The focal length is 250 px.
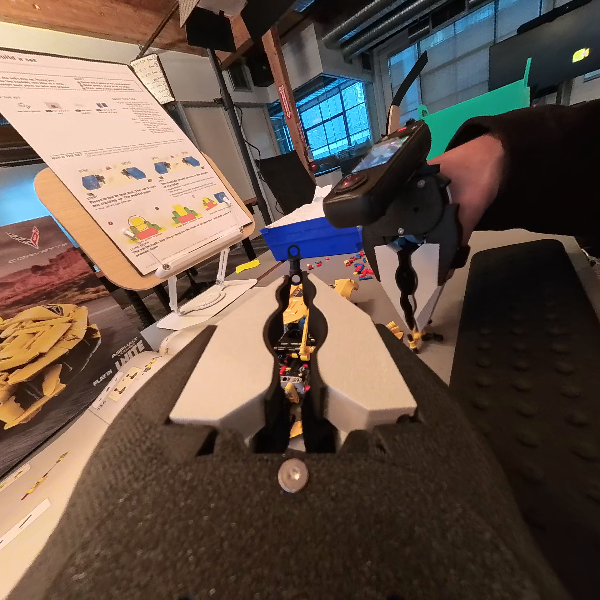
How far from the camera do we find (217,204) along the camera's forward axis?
57.1 cm

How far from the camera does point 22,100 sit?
410mm

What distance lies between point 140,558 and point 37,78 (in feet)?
2.377

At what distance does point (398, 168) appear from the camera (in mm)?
177

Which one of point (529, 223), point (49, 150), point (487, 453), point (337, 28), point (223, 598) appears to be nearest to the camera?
point (223, 598)

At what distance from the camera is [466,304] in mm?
292

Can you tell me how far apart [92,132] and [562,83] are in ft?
22.133

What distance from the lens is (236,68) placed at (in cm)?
473.4

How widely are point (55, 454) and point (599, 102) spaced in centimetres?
66.9

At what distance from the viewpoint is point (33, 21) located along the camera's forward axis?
2.590 meters

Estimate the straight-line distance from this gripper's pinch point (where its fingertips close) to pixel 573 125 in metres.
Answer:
0.280

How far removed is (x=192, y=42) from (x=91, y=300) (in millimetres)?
718

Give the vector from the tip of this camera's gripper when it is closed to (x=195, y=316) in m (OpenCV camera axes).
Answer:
(-0.233, 0.051, 0.408)

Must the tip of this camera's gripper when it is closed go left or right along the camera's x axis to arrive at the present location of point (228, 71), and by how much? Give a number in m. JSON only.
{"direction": "left", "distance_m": 1.309}

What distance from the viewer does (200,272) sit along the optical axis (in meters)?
3.490

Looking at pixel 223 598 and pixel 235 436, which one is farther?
pixel 235 436

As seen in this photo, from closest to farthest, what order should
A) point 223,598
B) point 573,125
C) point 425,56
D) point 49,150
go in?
point 223,598 → point 573,125 → point 49,150 → point 425,56

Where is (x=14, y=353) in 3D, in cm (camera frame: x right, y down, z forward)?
(-36.3, 6.9, 32.0)

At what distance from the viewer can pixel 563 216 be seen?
250 millimetres

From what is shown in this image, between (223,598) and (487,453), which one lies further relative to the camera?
(487,453)

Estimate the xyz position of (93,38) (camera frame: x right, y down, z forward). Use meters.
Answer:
(-2.496, -3.152, 3.039)

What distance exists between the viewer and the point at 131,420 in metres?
0.063

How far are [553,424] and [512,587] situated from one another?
0.175 meters

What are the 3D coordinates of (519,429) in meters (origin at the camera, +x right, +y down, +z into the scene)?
(0.139, 0.083, 0.160)

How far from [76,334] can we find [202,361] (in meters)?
0.425

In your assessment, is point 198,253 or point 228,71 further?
point 228,71

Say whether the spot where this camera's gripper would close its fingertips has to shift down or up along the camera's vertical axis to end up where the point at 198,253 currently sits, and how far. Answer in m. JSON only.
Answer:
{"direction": "up", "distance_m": 0.074}
